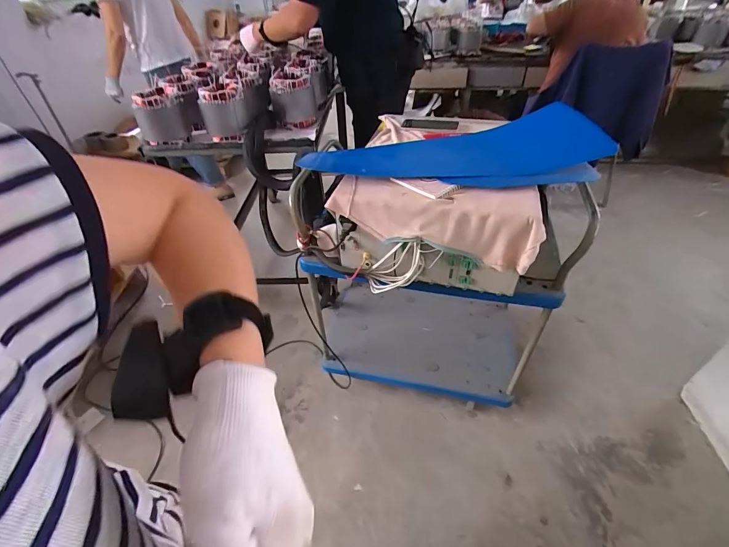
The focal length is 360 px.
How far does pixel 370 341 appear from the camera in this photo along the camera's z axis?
1491mm

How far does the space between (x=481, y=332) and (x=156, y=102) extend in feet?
4.59

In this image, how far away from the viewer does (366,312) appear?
1.57m

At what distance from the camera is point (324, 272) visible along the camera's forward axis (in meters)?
1.00

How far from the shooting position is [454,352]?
1.38 meters

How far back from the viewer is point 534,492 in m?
1.17

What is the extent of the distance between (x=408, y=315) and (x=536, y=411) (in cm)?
58.7

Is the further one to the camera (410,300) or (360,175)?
(410,300)

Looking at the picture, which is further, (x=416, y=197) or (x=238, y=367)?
(x=416, y=197)

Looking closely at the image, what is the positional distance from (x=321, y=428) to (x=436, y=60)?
2387 mm

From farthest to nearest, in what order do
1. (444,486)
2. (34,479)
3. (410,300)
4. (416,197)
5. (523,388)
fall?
(410,300), (523,388), (444,486), (416,197), (34,479)

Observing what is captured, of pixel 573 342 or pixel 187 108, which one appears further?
pixel 573 342

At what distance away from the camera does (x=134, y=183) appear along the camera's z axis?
280 mm

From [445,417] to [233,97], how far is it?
1337mm

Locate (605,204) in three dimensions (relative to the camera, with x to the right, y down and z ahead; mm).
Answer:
(1640, -467, 2427)

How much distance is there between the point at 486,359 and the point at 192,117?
139.0 cm

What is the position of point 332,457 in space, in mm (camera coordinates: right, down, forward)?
(-112, 643, 1246)

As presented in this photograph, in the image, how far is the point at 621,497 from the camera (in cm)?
116.6

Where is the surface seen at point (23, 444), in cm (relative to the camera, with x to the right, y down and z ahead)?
(-14.8, 7.4, 15.5)

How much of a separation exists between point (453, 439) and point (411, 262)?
31.20 inches

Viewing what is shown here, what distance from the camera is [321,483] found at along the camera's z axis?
1.18m

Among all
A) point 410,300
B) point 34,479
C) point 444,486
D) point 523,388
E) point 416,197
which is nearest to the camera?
point 34,479

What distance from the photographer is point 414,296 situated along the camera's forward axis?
1.55m
